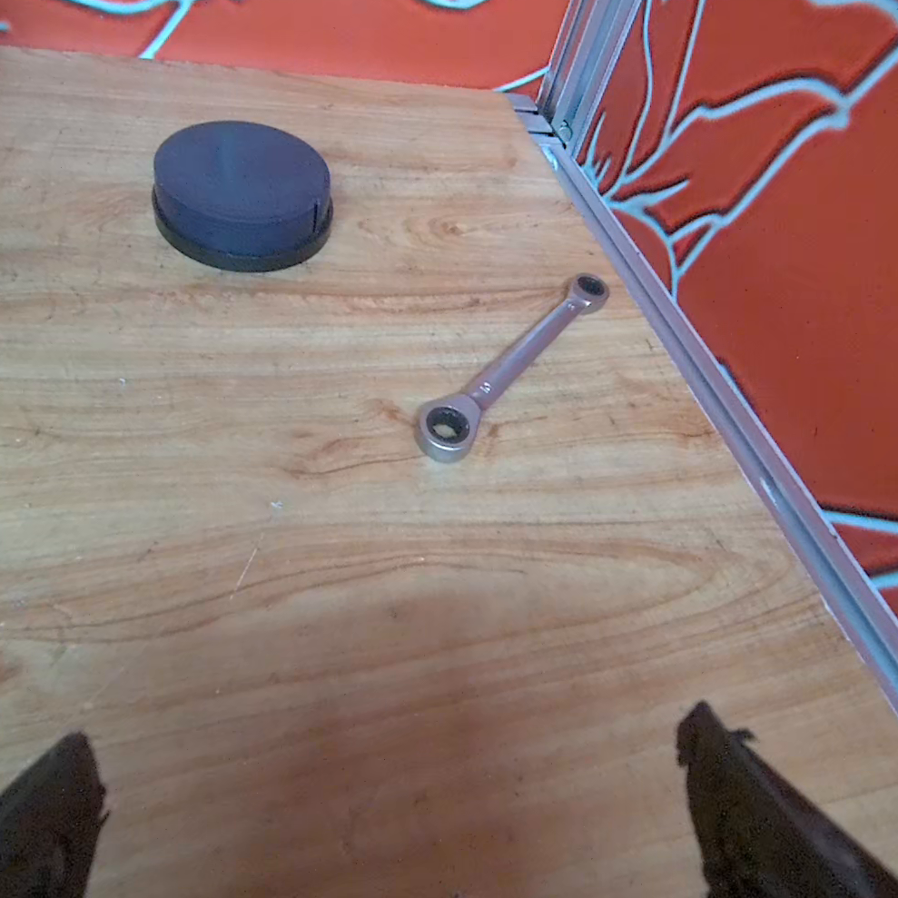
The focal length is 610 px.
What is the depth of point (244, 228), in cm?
26.1
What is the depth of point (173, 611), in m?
0.175
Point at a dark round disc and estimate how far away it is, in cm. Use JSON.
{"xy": [243, 182], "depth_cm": 27.4}
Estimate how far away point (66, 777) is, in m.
0.086
